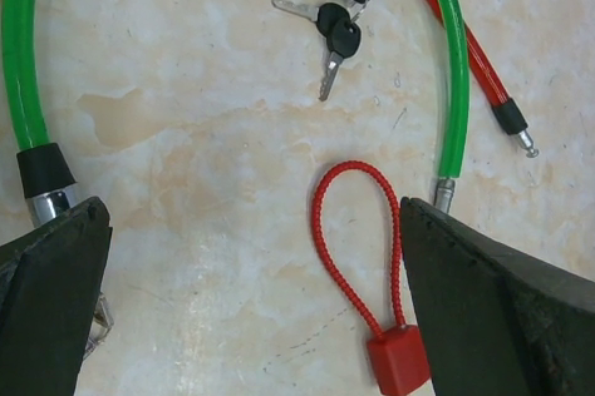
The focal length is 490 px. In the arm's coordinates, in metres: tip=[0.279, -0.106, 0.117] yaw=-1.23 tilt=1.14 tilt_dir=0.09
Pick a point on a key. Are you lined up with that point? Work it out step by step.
Key: at (325, 15)
Going straight down, the gripper lands at: (156, 226)
Error right in the picture ≈ 0.097 m
Error up in the picture ≈ 0.129 m
Picture right, in the arm's axes = (cos(yaw), sin(yaw)) = (cos(-1.23), sin(-1.23)) = (0.334, -0.942)
Picture up, in the arm's axes = (-sin(yaw), cos(yaw)) = (0.942, 0.334)
Move = error right × picture right + error up × picture up = 0.097 × (0.334, -0.942) + 0.129 × (0.942, 0.334) = (0.154, -0.048) m
New position = tip + move = (0.279, -0.106) + (0.154, -0.048) = (0.433, -0.154) m
Length of the move = √(0.154² + (-0.048)²) = 0.161 m
Lined up (within 0.02 m)? 0.161 ≥ 0.02, so no
